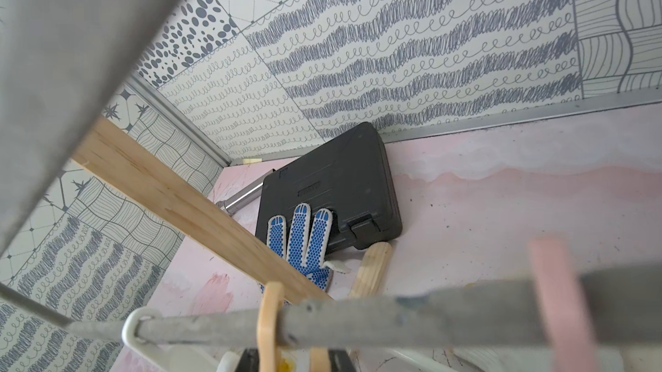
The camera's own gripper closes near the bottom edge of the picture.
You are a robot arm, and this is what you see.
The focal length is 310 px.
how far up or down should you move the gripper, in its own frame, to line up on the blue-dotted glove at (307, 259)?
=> 7.6 in down
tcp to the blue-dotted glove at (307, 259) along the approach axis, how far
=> approx. 11.4 in
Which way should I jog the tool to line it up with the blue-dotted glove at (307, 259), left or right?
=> right
